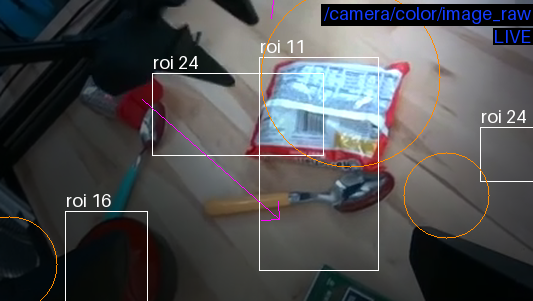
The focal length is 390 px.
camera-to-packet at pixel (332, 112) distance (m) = 0.356
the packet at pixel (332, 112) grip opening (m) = 0.119
